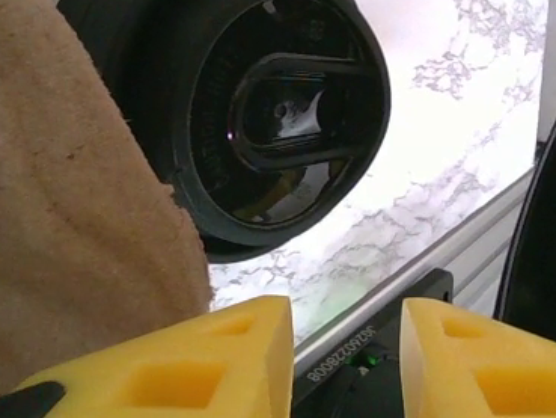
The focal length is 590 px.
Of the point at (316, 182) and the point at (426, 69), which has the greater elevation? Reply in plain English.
The point at (316, 182) is higher.
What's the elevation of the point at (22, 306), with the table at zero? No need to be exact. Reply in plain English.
Its height is 6 centimeters.
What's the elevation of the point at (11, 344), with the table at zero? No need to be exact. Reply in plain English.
It's 5 centimeters up.
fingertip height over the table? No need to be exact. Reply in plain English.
I'd estimate 10 centimeters.
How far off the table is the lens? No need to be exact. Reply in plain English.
The camera is at 15 centimeters.
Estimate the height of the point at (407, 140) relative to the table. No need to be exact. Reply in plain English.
Its height is 0 centimeters.
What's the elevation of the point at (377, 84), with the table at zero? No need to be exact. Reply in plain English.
It's 5 centimeters up.
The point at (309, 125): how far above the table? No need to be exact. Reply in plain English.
It's 5 centimeters up.
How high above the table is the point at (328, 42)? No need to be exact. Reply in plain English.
It's 5 centimeters up.
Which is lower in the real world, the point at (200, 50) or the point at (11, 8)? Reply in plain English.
It's the point at (200, 50).
